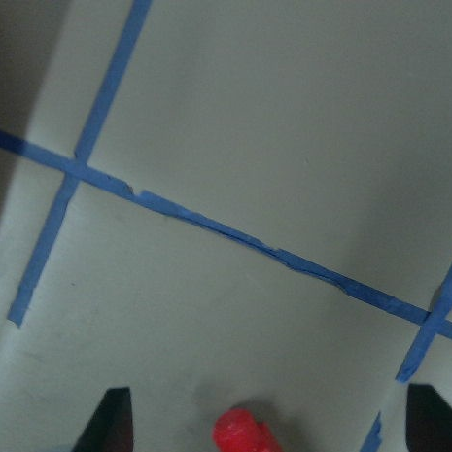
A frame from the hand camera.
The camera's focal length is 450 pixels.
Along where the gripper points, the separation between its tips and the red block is 9 cm.
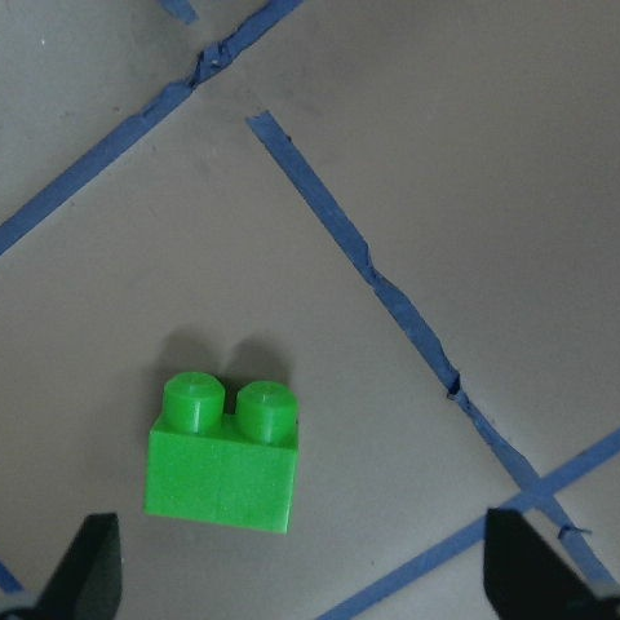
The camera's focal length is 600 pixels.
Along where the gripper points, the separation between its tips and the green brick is 9 cm.
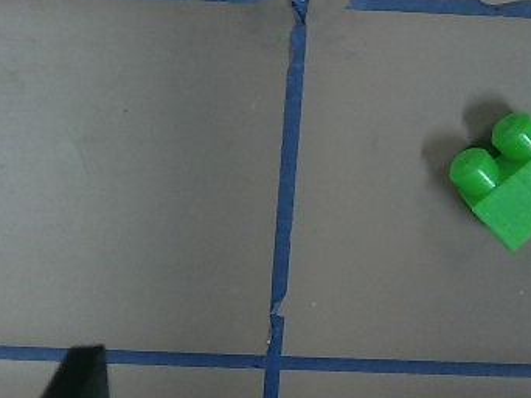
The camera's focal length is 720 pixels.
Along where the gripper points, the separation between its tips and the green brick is 25 cm.
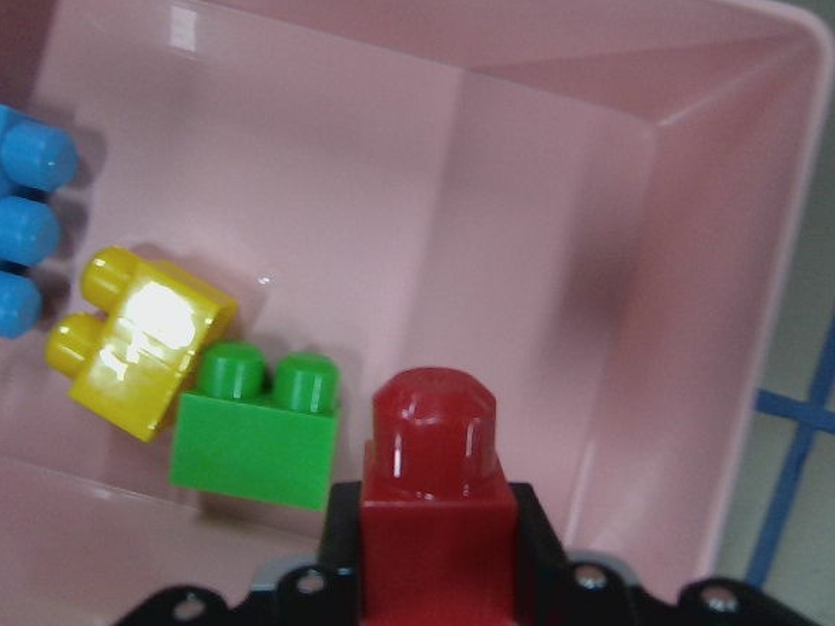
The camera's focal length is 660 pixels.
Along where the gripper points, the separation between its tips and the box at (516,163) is 14 cm.
